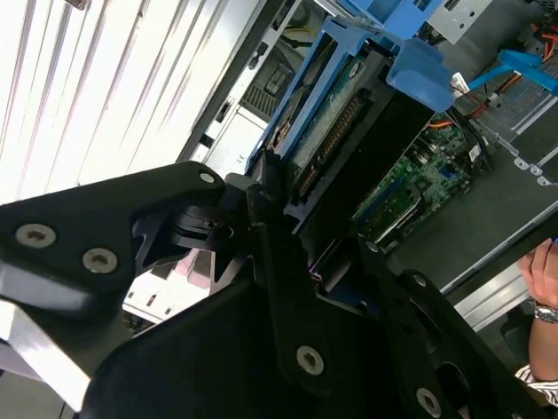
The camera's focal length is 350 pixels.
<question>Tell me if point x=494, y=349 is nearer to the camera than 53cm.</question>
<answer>no</answer>
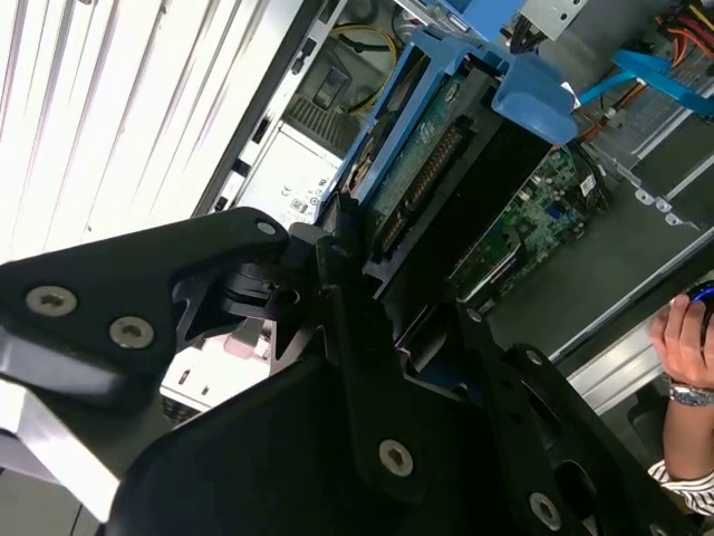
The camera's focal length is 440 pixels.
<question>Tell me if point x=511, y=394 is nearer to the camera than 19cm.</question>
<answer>yes</answer>
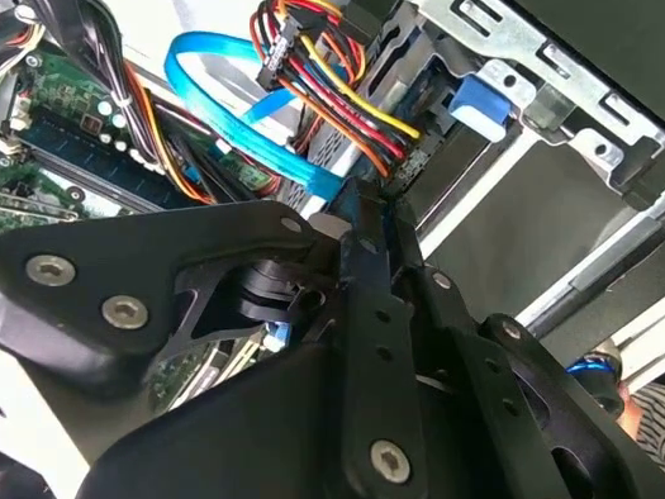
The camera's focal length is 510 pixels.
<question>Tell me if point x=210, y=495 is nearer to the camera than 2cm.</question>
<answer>no</answer>
